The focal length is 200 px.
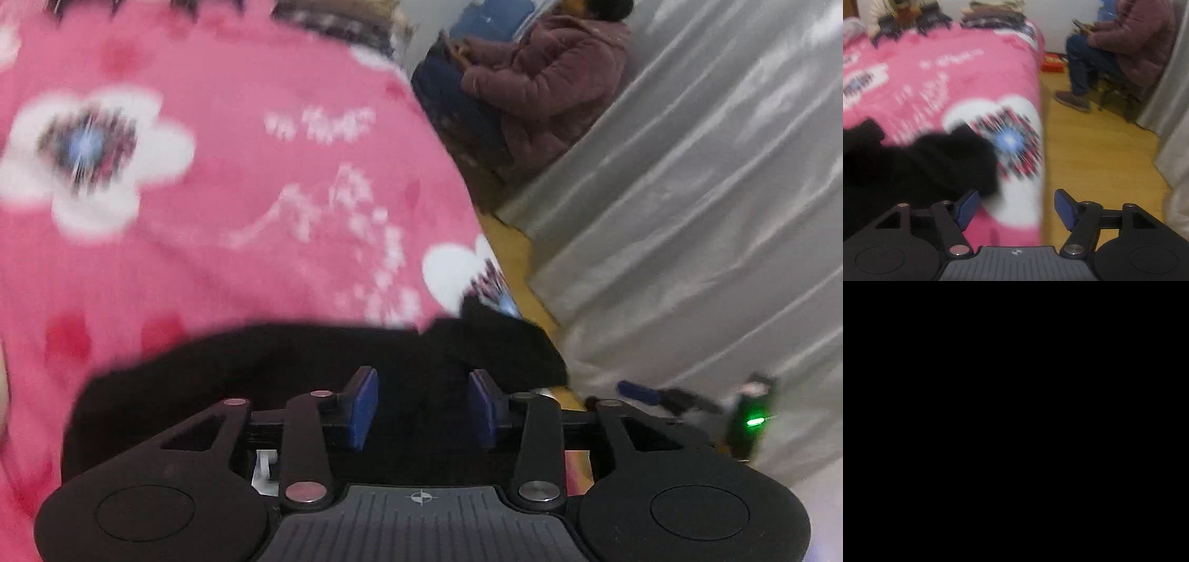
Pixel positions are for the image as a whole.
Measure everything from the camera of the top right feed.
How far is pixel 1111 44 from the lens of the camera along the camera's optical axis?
767 millimetres

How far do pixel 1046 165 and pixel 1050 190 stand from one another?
12.5 cm

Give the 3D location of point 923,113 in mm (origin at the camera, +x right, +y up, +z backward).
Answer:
(-177, 53, -344)

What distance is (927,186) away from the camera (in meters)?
0.231

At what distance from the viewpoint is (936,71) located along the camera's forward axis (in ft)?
1.524

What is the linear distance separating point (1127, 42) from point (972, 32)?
68.0 centimetres

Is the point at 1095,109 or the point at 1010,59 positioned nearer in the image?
the point at 1010,59

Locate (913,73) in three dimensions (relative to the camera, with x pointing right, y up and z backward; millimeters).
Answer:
(-291, 194, -480)

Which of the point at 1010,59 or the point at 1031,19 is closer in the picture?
the point at 1010,59

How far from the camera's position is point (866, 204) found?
20.9cm

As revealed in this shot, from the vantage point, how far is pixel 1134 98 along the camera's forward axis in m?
1.166

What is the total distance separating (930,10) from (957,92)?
2.098ft

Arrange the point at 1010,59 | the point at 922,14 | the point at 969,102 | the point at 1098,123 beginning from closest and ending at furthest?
the point at 969,102 < the point at 1010,59 < the point at 922,14 < the point at 1098,123

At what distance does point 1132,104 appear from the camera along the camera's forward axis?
1.162 meters

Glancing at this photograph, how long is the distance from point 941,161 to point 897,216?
17.6cm

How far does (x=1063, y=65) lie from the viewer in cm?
152.5

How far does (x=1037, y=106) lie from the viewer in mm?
382
